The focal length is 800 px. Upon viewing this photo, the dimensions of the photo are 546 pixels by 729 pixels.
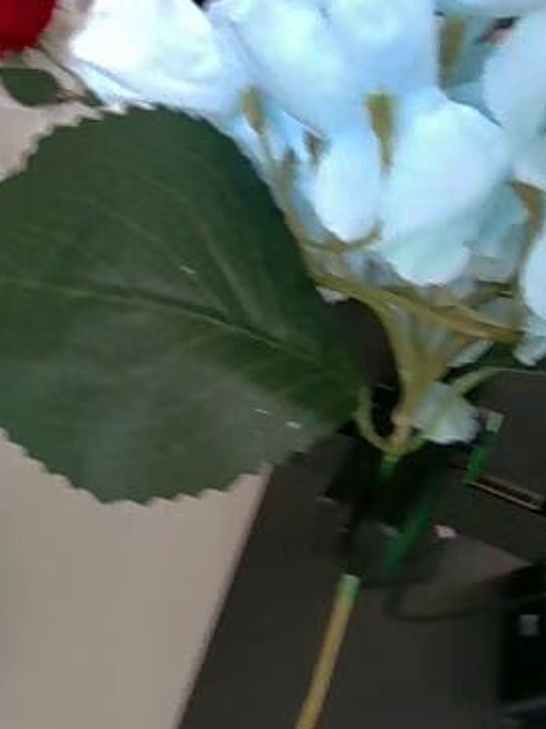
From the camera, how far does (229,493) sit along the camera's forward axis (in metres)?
0.780

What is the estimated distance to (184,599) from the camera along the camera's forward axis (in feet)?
2.206

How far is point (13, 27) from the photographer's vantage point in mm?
792

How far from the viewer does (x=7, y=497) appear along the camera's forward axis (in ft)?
1.947

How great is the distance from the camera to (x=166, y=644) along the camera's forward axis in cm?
63.5

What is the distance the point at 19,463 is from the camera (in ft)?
2.017

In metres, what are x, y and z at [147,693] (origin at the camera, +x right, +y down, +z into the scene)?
(-0.098, 0.258, 0.600)

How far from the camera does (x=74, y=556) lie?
61.2cm

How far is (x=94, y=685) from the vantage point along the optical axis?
0.569m

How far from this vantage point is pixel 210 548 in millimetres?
724
